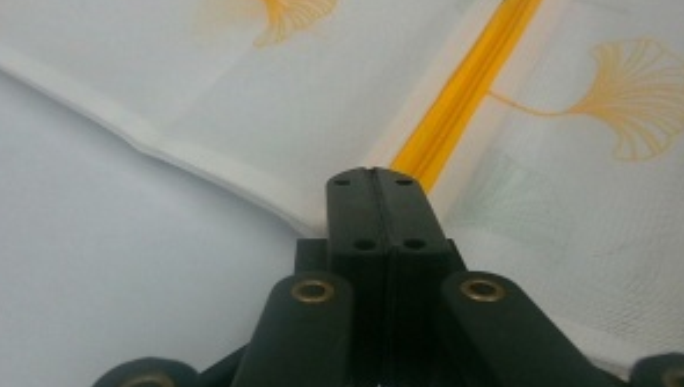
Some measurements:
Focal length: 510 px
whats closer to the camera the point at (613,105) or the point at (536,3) The point at (613,105).
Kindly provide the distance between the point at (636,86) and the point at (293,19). 121 millimetres.
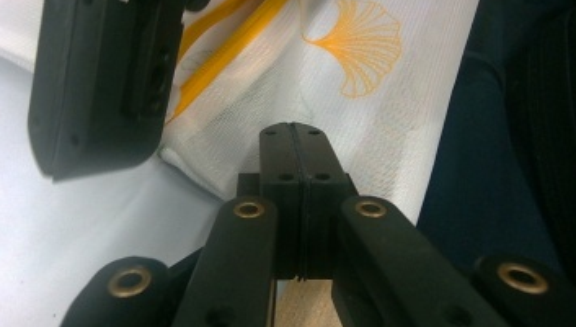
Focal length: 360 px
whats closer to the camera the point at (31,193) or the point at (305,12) The point at (31,193).
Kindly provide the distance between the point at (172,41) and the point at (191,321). 58 millimetres.
